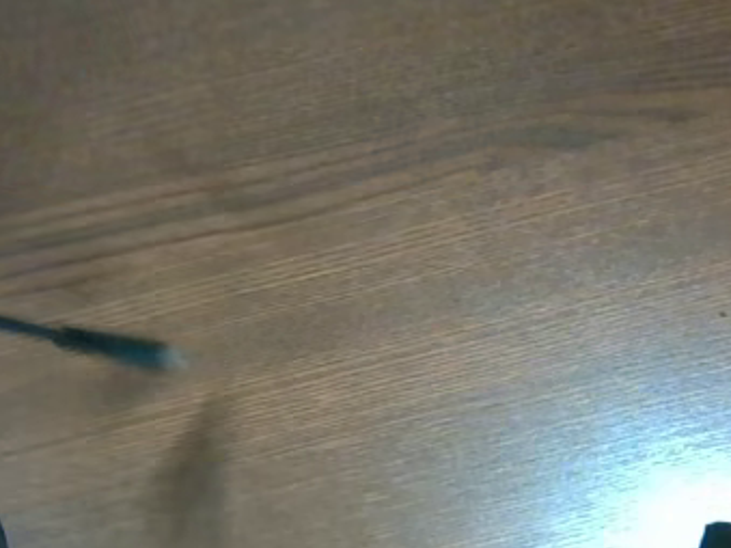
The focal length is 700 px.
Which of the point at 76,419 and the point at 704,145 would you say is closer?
the point at 76,419

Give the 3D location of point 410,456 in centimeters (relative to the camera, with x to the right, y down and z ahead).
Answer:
(2.1, 8.4, 31.9)

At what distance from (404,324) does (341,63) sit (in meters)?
0.124

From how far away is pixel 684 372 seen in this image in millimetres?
327

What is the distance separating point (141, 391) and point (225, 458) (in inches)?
1.92

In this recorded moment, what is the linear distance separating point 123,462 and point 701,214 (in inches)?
11.47

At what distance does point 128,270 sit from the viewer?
31.7 centimetres

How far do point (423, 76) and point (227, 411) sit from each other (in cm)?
17.8

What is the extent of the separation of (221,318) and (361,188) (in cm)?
8.7

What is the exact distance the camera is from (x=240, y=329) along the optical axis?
0.318m

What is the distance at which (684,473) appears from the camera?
0.325 m

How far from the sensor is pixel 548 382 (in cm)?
32.4

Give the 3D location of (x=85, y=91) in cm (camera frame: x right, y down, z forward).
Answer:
(-12.8, -8.3, 32.0)

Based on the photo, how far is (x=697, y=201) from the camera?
33.2 centimetres

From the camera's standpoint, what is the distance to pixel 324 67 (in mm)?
326

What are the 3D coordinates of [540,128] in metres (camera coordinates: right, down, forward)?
(0.081, -0.067, 0.329)

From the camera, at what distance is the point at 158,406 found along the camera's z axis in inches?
12.40

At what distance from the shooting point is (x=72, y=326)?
0.314 metres

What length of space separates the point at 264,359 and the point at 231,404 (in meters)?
0.025
